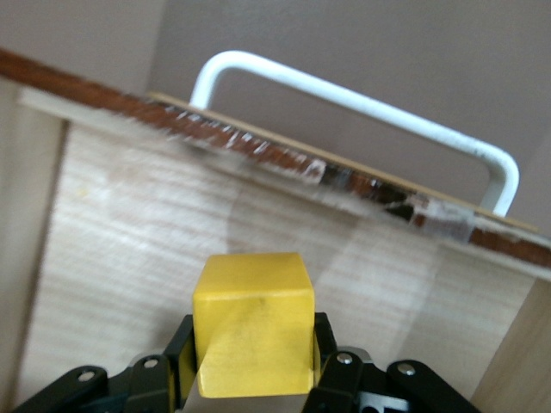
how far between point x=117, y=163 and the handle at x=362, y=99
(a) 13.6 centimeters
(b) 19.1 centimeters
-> a
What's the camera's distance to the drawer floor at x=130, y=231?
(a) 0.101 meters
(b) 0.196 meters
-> b
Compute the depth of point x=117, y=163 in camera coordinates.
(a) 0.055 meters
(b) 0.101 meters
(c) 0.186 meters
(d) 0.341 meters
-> c
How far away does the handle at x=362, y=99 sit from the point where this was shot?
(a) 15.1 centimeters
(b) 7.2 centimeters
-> a
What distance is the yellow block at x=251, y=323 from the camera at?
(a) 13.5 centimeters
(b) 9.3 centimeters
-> a
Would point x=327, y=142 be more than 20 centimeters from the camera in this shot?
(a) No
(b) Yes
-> b
